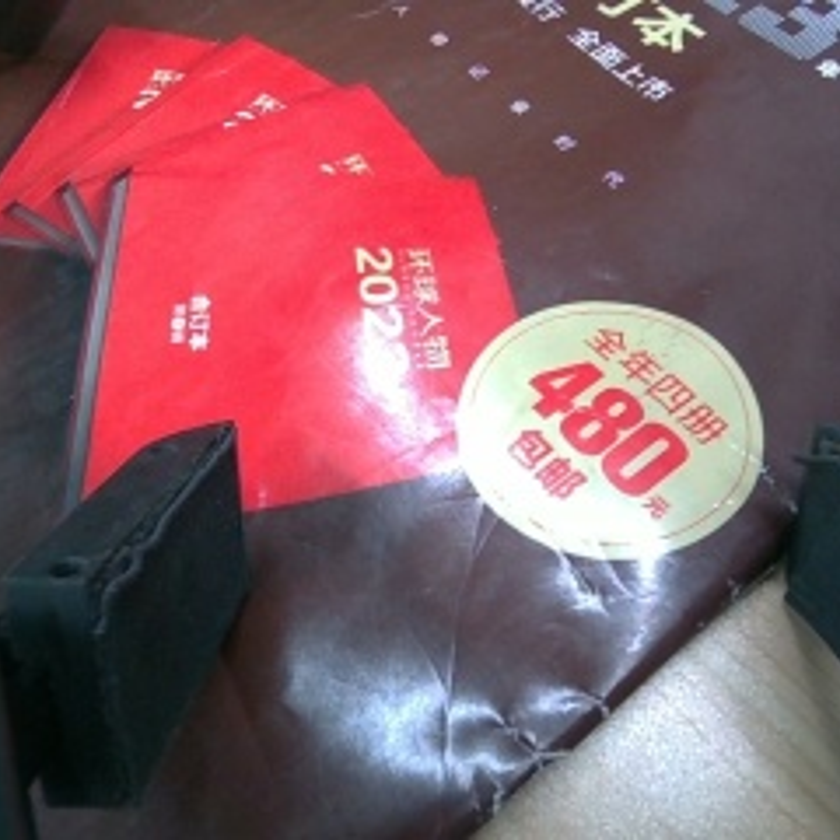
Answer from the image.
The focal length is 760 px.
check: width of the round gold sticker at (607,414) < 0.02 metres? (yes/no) No.
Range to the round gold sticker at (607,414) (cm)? 10.1 centimetres.
